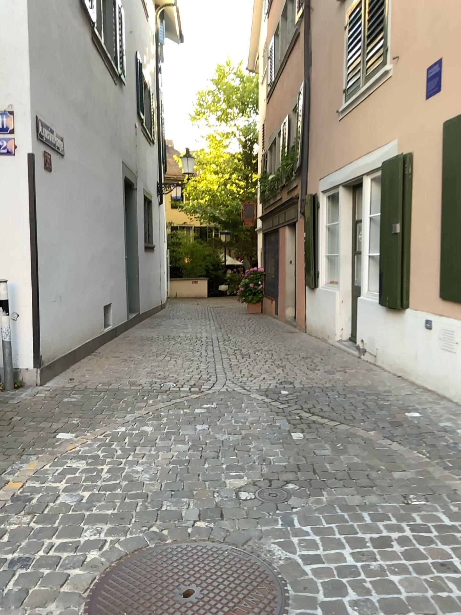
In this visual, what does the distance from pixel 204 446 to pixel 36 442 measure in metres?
1.12

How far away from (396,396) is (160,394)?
6.84 ft

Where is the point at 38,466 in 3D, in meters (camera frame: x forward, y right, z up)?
(3.00, -1.12, -0.97)

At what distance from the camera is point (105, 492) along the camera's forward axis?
8.68 feet

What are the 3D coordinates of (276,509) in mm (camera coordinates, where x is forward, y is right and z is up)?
(2475, 226, -1010)

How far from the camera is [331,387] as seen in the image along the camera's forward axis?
4852 millimetres

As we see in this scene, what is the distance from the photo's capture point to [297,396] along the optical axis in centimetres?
453

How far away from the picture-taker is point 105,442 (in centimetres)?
338

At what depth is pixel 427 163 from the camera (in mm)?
4648

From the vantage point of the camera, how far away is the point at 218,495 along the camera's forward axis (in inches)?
104

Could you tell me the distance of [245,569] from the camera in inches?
78.5

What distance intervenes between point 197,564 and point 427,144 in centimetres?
410

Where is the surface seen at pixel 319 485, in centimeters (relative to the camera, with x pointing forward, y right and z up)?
(274, 48, -99)

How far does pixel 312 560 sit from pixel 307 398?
244cm

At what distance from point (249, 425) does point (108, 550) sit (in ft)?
5.79

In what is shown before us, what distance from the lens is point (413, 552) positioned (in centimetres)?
209

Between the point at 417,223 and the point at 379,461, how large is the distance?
103 inches

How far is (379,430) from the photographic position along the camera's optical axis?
3.60 m
